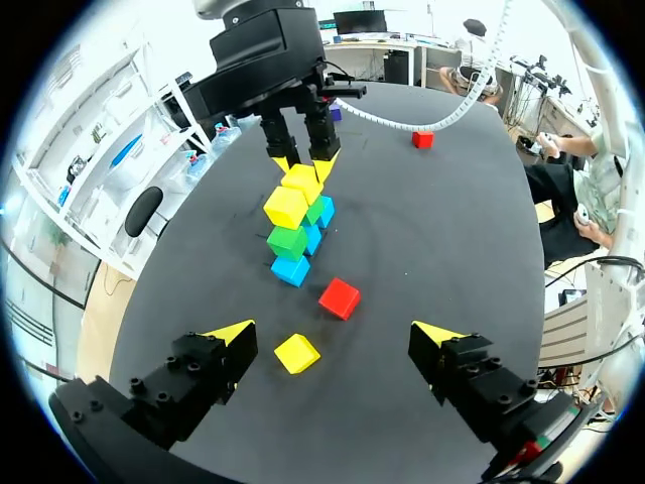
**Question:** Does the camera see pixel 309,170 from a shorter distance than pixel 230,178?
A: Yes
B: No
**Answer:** A

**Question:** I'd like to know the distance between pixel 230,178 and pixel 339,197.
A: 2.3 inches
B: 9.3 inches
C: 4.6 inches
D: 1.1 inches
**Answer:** B

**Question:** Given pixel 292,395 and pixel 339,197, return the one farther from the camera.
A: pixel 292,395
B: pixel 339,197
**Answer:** B

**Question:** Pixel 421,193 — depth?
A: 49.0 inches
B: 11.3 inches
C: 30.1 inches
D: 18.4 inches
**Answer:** B

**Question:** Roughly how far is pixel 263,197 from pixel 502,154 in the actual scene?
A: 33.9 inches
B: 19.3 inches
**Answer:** B

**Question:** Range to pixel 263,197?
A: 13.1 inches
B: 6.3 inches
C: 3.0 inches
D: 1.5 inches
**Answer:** A

